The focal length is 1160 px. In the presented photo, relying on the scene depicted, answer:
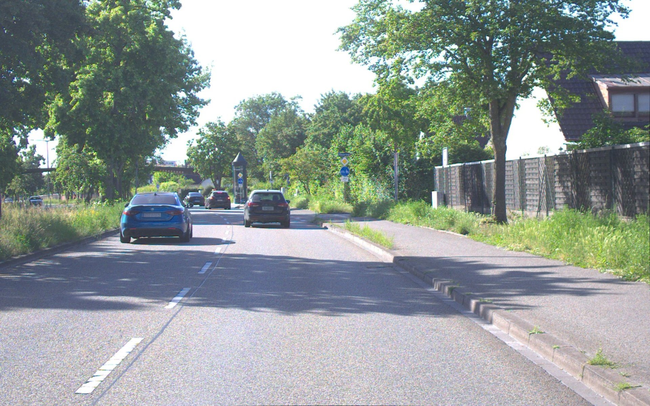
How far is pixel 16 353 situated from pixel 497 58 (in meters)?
22.7

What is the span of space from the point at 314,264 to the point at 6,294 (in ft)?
25.5

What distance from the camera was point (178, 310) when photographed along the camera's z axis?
14422mm

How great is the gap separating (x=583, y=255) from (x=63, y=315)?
30.7 ft

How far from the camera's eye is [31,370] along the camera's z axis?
968 cm

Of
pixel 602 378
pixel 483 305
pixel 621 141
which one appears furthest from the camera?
pixel 621 141

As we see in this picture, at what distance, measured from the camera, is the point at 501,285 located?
16450 millimetres

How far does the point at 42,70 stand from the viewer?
28.3m

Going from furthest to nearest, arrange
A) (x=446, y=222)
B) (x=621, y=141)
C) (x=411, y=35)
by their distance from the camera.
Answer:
(x=446, y=222) > (x=621, y=141) > (x=411, y=35)

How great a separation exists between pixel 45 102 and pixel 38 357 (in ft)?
62.0

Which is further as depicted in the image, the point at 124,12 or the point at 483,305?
the point at 124,12

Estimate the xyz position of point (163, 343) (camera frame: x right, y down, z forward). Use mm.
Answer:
(-1563, 1413, 11395)

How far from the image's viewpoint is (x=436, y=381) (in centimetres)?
936

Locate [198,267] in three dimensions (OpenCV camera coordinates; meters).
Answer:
(-2.39, 1.31, 22.26)

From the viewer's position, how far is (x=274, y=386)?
355 inches

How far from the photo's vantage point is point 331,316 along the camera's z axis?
1388cm

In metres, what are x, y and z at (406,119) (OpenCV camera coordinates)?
(3.58, -3.39, 49.75)

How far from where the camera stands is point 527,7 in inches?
1121

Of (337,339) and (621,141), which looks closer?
(337,339)

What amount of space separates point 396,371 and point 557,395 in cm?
158

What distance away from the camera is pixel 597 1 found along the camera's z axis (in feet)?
94.6

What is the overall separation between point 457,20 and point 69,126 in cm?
2976

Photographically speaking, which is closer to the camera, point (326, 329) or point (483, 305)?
point (326, 329)
